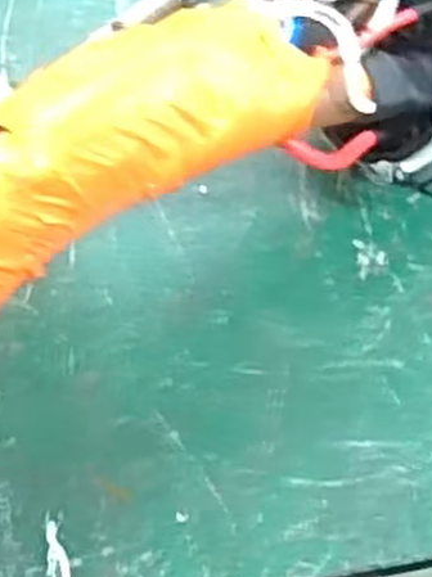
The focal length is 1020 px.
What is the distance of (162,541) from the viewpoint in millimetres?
290

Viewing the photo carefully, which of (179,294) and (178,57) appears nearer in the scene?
(178,57)

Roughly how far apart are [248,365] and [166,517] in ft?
0.168

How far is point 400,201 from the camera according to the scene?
33.9 cm

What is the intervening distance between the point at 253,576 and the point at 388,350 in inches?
3.14

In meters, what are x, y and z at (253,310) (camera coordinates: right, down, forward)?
(0.012, 0.007, 0.321)

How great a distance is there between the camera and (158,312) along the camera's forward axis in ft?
1.048

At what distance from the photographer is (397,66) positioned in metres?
0.276

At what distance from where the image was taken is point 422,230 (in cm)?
33.4

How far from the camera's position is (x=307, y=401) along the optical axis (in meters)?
0.309

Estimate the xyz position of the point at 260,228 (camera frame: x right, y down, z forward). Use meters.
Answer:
(0.015, -0.020, 0.333)

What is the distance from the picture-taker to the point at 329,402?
30.9 centimetres

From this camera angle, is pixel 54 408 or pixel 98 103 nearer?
pixel 98 103

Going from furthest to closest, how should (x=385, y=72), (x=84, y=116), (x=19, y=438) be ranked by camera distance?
(x=19, y=438) → (x=385, y=72) → (x=84, y=116)

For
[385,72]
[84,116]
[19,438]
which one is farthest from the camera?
[19,438]

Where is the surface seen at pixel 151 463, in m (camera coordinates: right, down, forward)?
(-0.019, 0.050, 0.300)

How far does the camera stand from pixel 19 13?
14.53 inches

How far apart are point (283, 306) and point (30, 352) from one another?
7.9 cm

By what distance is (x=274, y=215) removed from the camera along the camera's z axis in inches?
13.17

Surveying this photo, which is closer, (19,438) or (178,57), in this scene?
(178,57)

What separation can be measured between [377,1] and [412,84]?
31 mm

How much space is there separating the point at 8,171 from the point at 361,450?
13.8 centimetres
